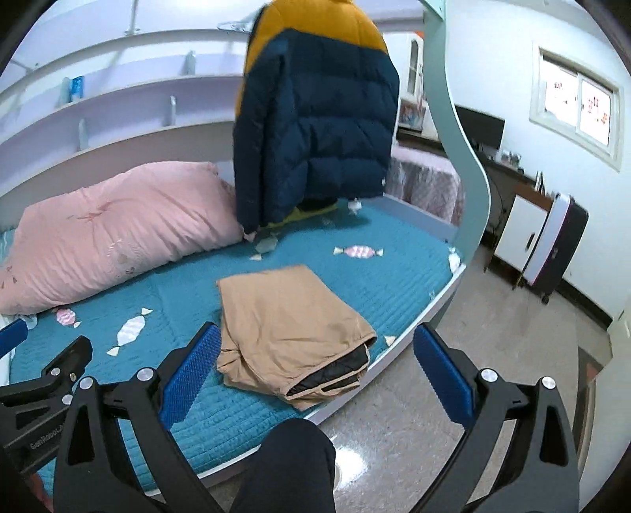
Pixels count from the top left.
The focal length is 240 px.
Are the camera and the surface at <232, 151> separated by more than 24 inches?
yes
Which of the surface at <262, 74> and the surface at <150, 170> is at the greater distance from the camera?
the surface at <150, 170>
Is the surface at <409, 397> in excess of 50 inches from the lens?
no
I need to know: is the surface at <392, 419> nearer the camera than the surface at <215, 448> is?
no
